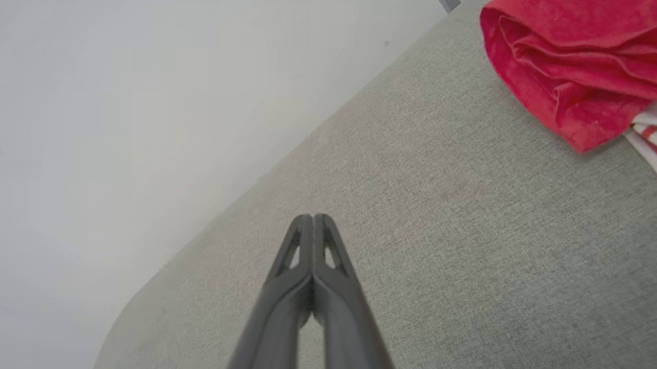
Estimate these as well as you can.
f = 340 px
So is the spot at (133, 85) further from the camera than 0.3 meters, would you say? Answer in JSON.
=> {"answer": true}
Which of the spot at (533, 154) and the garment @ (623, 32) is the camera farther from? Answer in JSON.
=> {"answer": "spot at (533, 154)"}
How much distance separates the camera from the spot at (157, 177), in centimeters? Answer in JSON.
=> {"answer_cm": 63.6}
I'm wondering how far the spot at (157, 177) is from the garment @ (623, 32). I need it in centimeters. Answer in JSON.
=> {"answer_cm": 66.6}
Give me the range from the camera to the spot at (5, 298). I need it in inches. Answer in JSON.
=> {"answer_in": 28.3}
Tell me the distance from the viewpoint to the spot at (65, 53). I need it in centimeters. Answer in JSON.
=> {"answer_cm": 50.0}
